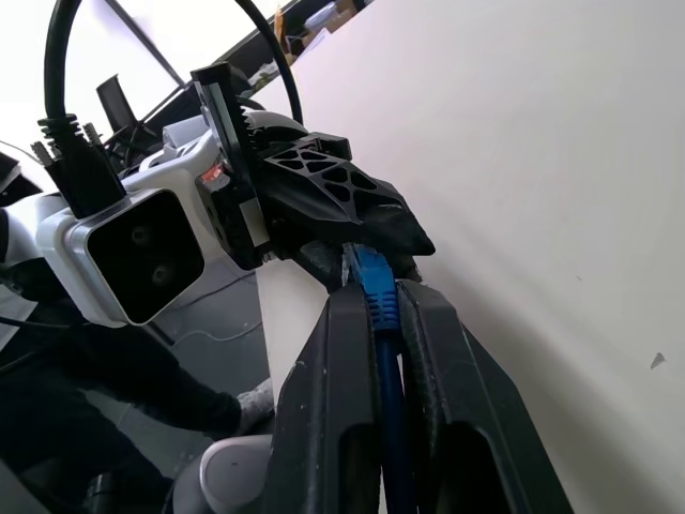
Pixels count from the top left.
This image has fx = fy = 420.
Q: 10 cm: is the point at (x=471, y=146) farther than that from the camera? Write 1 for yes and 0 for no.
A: 1
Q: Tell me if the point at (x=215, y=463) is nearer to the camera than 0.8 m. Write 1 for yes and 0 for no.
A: 1
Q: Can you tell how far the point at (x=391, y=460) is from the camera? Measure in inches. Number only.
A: 2.8
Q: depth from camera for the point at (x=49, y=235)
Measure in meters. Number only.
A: 0.145
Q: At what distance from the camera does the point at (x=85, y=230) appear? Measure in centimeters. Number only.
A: 14.2
